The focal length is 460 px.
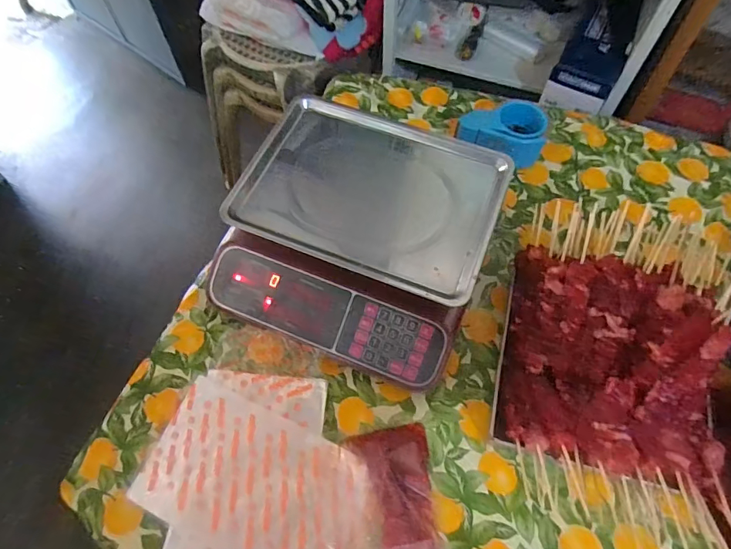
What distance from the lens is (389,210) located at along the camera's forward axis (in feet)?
1.972

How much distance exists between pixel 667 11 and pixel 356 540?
0.901m

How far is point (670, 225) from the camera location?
0.673 metres

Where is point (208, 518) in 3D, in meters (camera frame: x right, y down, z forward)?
(-0.173, 0.269, 0.507)

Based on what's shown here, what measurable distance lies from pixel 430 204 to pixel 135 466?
47.8 cm

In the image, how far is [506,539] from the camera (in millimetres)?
516

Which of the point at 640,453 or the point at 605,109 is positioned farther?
the point at 605,109

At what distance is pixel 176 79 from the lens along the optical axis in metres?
1.746

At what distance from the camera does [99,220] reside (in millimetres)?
1520

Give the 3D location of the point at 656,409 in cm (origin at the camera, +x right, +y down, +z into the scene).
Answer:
(30.4, 14.1, 48.0)

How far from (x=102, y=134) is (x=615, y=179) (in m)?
1.624

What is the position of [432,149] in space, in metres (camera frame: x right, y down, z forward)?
(0.089, -0.166, 0.613)

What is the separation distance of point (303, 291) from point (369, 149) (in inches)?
8.52

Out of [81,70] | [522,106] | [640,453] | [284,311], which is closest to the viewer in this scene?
[640,453]

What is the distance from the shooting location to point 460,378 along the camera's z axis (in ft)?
1.955

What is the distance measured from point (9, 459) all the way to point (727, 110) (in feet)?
6.649

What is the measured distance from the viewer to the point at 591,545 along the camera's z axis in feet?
1.663

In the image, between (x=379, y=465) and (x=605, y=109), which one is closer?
(x=379, y=465)

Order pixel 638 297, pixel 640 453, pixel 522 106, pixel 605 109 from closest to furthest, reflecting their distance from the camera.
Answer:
pixel 640 453, pixel 638 297, pixel 522 106, pixel 605 109

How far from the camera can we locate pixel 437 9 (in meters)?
1.037

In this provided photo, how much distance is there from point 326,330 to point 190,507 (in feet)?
0.815

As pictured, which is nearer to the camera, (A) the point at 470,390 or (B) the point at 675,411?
(B) the point at 675,411

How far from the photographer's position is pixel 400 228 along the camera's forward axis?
58.9 centimetres
